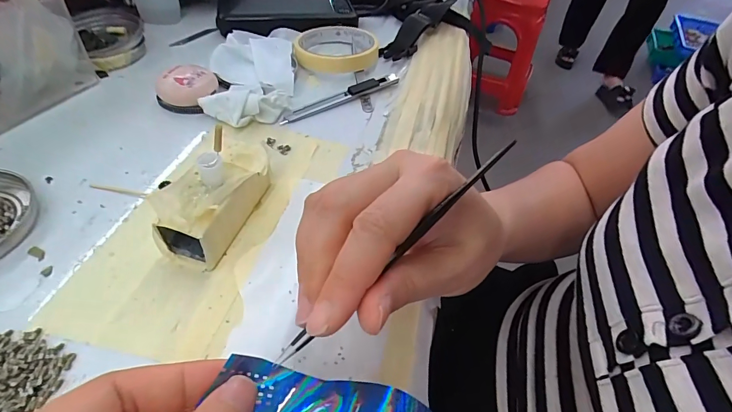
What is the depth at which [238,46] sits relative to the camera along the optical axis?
378mm

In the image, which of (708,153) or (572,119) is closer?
(708,153)

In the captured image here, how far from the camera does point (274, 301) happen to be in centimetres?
20.8

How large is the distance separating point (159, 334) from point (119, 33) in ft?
1.075

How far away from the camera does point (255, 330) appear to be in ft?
0.641

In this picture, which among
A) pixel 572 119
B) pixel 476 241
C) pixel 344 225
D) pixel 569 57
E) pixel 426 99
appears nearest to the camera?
pixel 344 225

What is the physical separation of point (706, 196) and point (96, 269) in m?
0.323

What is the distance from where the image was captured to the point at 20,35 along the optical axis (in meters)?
0.270

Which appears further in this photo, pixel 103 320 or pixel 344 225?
pixel 103 320

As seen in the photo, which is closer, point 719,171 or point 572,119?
point 719,171

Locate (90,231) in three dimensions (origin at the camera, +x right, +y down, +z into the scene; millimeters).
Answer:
(-171, 16, 229)

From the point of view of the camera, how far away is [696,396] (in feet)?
0.487

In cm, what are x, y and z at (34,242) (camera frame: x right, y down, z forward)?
(-19.7, 2.1, 21.8)

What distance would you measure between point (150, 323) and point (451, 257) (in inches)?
6.25

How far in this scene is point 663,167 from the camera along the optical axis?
0.662ft

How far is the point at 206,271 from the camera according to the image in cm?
21.6

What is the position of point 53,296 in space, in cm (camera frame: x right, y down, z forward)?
(-16.8, 4.9, 19.8)

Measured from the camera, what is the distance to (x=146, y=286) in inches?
8.12

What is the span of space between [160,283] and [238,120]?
0.146 metres

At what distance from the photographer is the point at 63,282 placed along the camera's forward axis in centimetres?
20.3

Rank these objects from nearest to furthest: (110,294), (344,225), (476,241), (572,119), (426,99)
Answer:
(344,225) → (476,241) → (110,294) → (426,99) → (572,119)

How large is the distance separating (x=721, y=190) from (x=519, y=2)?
1.770 meters

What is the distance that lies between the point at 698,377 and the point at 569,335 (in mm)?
101
